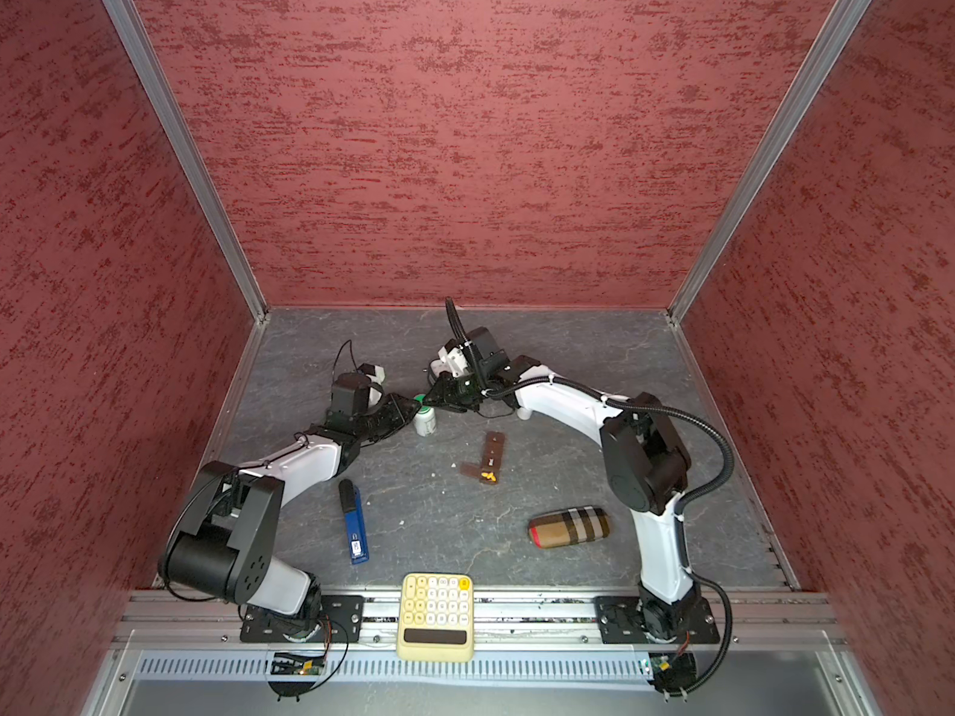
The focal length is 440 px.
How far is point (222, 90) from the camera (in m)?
0.831
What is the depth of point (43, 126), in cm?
60.3
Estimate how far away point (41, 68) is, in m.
0.601
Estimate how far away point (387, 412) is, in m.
0.822
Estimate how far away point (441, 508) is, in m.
0.886
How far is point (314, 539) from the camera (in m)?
0.849
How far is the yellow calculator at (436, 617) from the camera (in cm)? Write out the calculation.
Edge pixels: (398, 617), (474, 617)
Real size ≈ 12.9 cm
Apparent size = 474 - 398 = 76 px
Distance from the camera = focal length · real size / apparent size = 440 · 12.9 / 76 = 74.7 cm
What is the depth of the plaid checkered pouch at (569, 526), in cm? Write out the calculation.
Edge pixels: (528, 534), (610, 518)
Real size ≈ 16.3 cm
Apparent size = √((610 - 528)² + (534 - 518)²) = 84 px
Distance from the camera = focal length · real size / apparent size = 440 · 16.3 / 84 = 85.4 cm
